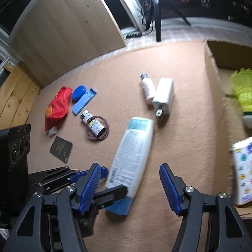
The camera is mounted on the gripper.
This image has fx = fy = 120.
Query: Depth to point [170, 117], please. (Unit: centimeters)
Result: approximately 18.0 centimeters
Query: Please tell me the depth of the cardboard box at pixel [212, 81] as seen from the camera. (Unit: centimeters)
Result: approximately 15.3 centimeters
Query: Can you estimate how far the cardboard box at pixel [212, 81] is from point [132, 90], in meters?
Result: approximately 0.155 meters
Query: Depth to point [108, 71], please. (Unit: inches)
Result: approximately 12.2 inches
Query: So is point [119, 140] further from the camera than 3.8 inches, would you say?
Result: yes
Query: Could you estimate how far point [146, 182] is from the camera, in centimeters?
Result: approximately 15.3 centimeters
